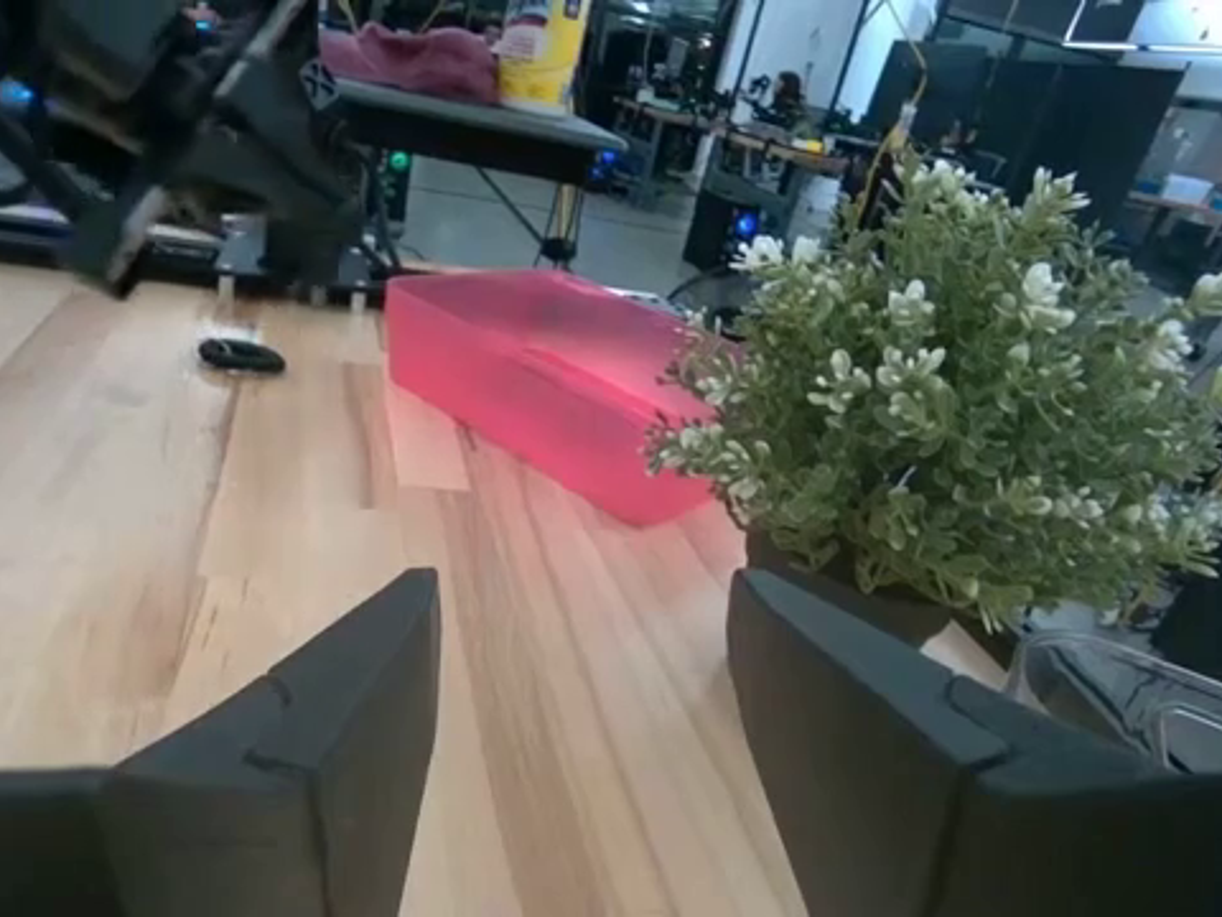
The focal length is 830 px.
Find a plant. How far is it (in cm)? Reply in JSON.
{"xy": [966, 429], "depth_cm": 23.3}
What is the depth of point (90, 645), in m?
0.307
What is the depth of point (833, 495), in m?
0.259
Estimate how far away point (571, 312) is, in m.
0.695
